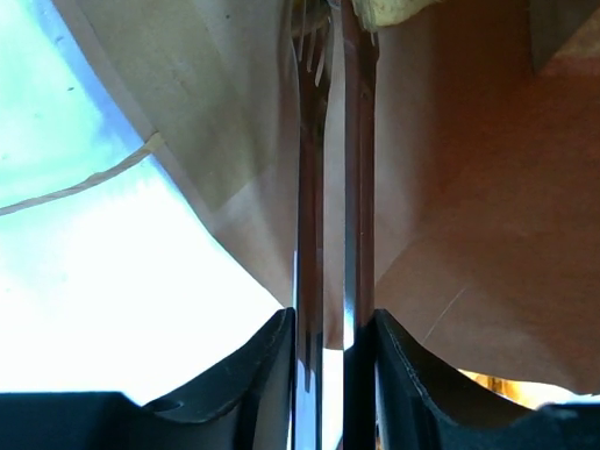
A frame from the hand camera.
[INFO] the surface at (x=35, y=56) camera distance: 0.18 metres
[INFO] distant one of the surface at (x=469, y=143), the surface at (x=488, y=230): the surface at (x=469, y=143)
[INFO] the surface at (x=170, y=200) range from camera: 0.23 metres
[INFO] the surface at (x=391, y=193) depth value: 0.23 metres
